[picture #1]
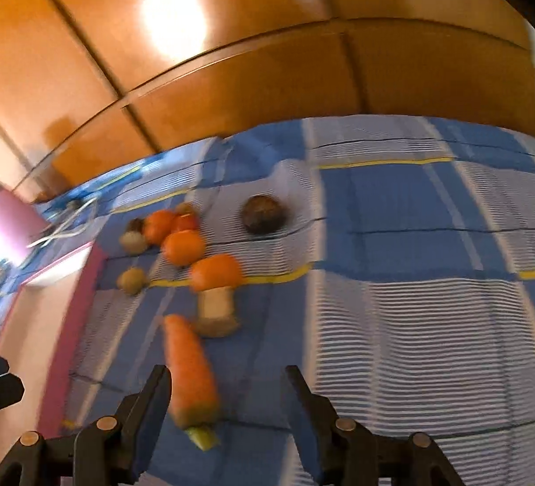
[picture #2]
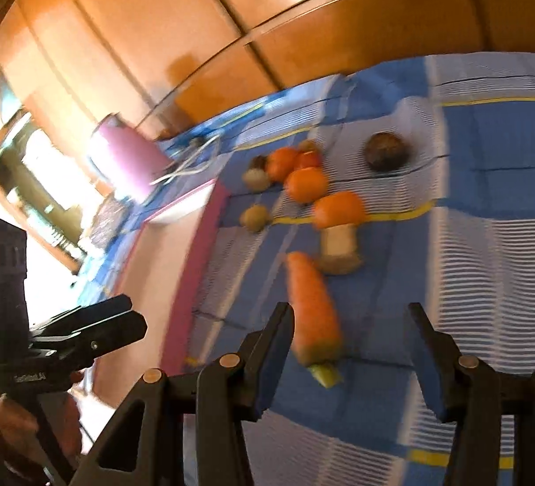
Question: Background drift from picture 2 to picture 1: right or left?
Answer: left

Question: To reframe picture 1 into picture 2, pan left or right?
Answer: left

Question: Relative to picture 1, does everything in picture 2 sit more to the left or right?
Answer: right

